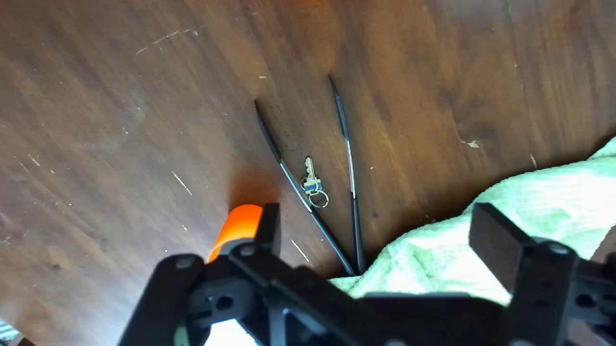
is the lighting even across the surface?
no, some patches are brighter and shinier
Quick sanity check: the brass-coloured key at [311, 184] more than 20 centimetres out from the camera? (yes/no)
yes
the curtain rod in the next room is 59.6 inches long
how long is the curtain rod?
59.6 inches
So how far away from us is point [504, 37] in this picture? Roughly is fine. Use a full sentence.
In this image, the depth of point [504, 37] is roughly 37 centimetres.
Compared with point [192, 234], is point [531, 42] closer to the camera? (yes/no)
yes
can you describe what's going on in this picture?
the camera is looking down at a scuffed brown wooden surface, with dark gripper parts along the bottom edge. a small key on a ring lies by a pair of thin black and silver sticks that meet in a v shape. there's also a pale green cloth on the right and something orange partly hidden at the lower left.
What's the distance from my viewpoint to point [51, 223]? Roughly is fine. Tell me briefly.
The camera sees point [51, 223] at a depth of 44 centimetres.
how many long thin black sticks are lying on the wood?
two
